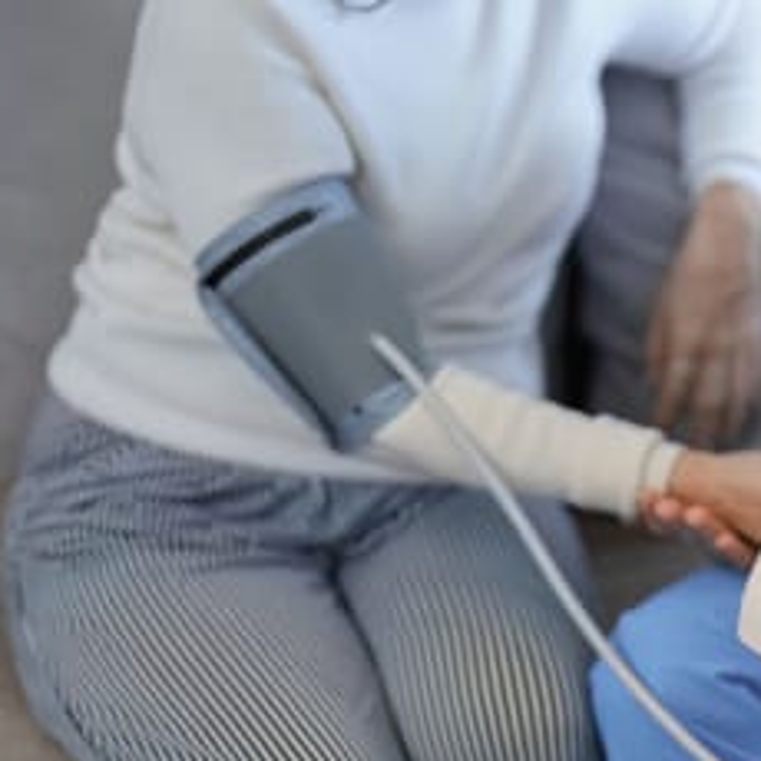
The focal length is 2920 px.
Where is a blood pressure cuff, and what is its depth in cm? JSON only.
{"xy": [315, 309], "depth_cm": 157.7}
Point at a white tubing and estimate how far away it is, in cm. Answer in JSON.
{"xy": [623, 666], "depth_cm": 157.1}
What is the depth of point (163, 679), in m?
1.570
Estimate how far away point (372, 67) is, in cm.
160.8
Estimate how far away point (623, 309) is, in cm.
184.9
